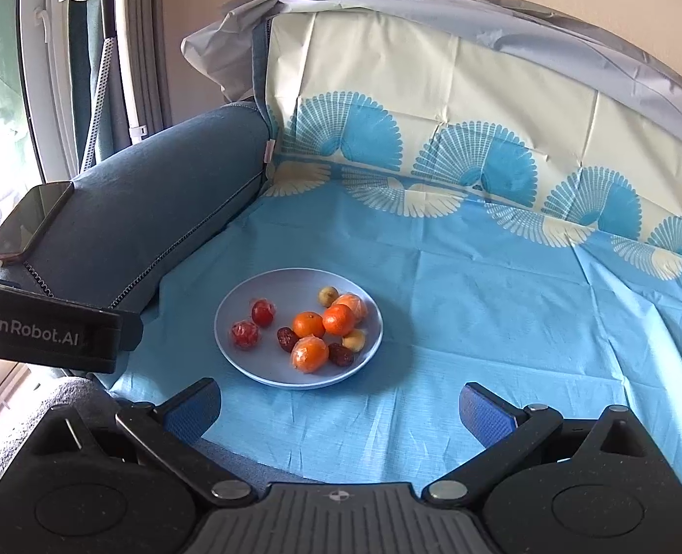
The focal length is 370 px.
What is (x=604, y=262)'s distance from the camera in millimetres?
600

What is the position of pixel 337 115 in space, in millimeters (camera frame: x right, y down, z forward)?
(-7, -346, 736)

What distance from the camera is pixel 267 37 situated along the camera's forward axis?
0.70 metres

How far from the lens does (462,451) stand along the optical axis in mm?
320

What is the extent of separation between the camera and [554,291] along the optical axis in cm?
53.2

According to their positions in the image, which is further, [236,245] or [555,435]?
[236,245]

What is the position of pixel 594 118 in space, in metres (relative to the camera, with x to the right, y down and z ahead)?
(0.538, -0.348, 0.595)

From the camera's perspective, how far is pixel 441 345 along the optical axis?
0.44 meters

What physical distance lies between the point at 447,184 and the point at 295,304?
0.46 meters

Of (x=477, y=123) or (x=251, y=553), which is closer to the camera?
(x=251, y=553)

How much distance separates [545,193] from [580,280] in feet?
0.77

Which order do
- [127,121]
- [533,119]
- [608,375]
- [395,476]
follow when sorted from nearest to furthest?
[395,476], [608,375], [533,119], [127,121]

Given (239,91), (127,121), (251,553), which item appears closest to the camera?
(251,553)

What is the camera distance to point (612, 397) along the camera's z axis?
0.36 meters

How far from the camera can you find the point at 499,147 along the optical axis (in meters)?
0.68

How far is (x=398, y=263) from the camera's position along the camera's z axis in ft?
1.89

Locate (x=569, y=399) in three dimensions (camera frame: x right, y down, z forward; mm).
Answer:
(278, 144, 366)

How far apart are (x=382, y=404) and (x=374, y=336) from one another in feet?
0.28

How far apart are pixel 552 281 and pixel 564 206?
0.26 meters

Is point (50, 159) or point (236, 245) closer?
point (236, 245)

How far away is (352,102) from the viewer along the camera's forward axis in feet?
2.36

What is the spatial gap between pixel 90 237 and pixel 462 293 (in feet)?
1.67

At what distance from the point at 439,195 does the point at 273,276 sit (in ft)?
1.39
